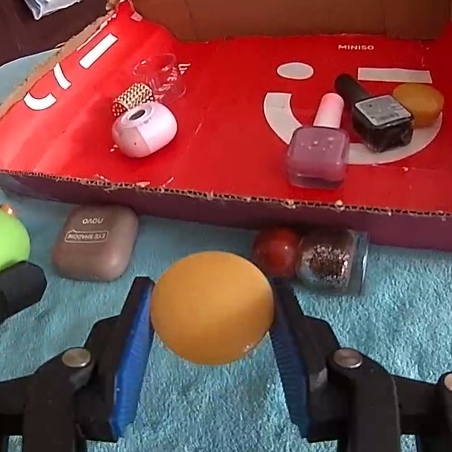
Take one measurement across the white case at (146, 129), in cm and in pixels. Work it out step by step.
Real size: about 4.8 cm
Edges: (114, 143), (174, 117)
Size in pixels = sqrt((174 - 114)^2 + (143 - 117)^2) = 65 px
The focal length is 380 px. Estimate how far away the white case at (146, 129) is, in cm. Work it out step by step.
Distance from the camera = focal length * real size / size in pixels = 380 * 4.8 / 65 = 28.1 cm
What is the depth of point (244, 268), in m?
0.114
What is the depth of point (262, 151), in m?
0.246
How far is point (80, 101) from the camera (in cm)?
32.3
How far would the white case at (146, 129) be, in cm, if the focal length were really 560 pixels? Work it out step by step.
Distance from the camera = focal length * real size / size in pixels = 560 * 4.8 / 65 = 41.4 cm
